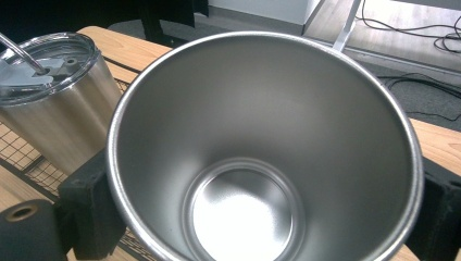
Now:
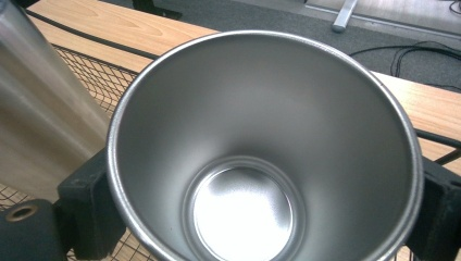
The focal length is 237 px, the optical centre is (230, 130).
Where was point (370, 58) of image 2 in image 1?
hidden
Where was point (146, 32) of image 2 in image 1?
hidden
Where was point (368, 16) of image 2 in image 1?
[360, 49]
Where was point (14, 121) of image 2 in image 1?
[90, 126]
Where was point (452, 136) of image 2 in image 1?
hidden
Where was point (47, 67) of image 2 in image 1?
[112, 92]
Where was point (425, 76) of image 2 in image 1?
[413, 105]
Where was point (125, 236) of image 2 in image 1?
hidden
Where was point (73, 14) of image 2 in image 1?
[102, 45]
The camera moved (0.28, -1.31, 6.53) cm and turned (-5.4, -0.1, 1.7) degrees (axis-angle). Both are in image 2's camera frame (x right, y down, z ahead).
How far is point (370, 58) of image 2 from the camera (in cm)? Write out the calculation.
Match in image 1: hidden, so can't triangulate
Depth ≈ 124.5 cm
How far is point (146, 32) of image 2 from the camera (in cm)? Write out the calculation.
Match in image 1: hidden, so can't triangulate
Depth ≈ 37.9 cm
